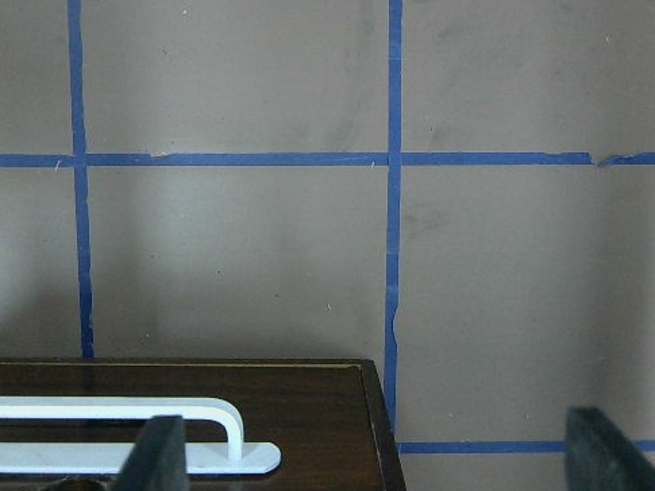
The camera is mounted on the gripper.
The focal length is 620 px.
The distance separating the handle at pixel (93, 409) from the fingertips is 24.6cm.
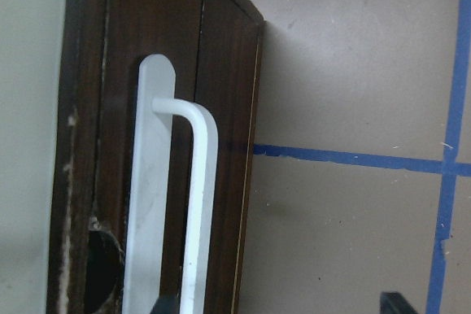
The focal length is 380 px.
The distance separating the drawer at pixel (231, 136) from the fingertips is 16.2cm.
